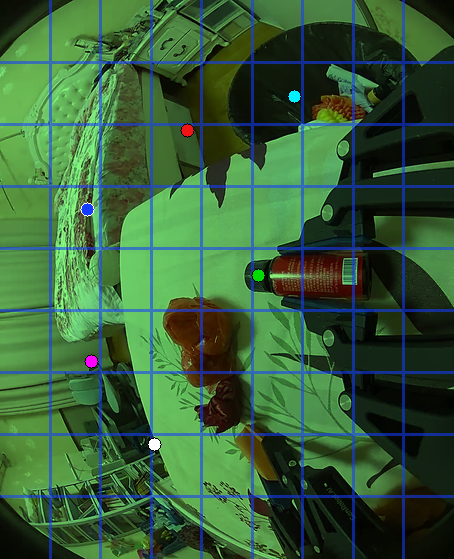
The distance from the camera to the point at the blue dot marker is fifty-three centimetres.
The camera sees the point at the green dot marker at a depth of twelve centimetres.
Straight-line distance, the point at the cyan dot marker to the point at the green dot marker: thirty-three centimetres.
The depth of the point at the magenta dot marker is two hundred twelve centimetres.
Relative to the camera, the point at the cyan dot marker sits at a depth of twenty-four centimetres.
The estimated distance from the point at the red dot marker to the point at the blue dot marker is eighty-seven centimetres.
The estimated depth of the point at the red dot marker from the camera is one hundred six centimetres.
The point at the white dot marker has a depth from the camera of one hundred twenty-eight centimetres.
